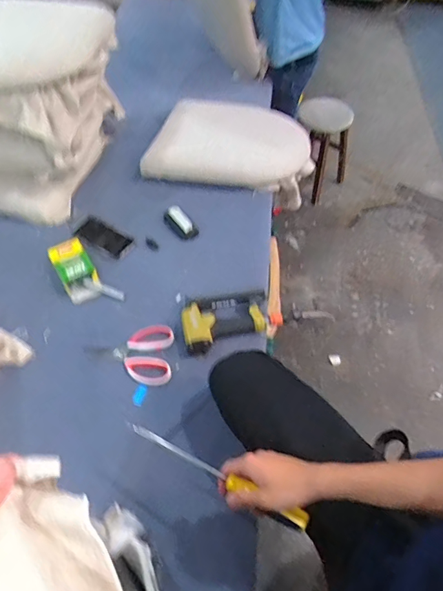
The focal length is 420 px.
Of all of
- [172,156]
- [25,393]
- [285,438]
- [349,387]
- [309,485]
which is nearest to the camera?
[309,485]

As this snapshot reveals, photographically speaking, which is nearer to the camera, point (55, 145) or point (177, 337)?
point (177, 337)

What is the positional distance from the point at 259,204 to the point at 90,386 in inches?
25.97

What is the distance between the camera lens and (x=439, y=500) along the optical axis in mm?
439

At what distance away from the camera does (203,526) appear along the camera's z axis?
2.201 feet

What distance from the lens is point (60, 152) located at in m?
1.00

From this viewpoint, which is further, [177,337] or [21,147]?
[21,147]

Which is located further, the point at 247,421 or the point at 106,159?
the point at 106,159

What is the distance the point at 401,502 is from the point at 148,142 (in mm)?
1176

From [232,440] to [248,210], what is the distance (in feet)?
2.18

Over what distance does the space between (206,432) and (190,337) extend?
20.6cm

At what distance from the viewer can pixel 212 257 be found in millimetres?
1071

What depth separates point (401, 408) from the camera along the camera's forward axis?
1.55m

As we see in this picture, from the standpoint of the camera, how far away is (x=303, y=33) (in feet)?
5.12

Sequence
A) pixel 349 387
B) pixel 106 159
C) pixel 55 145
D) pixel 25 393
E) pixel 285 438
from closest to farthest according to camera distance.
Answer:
pixel 285 438, pixel 25 393, pixel 55 145, pixel 106 159, pixel 349 387

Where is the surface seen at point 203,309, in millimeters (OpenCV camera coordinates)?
(-39, 31, 916)

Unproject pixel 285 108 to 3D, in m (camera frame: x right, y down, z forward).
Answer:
(0.318, -0.925, 2.061)

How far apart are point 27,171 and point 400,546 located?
1077mm

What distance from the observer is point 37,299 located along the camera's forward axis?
36.59 inches

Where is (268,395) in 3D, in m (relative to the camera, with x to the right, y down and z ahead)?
(0.074, 0.156, 0.651)

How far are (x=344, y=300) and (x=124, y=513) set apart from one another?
1.40m

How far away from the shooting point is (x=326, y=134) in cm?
222.9

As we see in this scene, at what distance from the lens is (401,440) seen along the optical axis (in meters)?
0.59
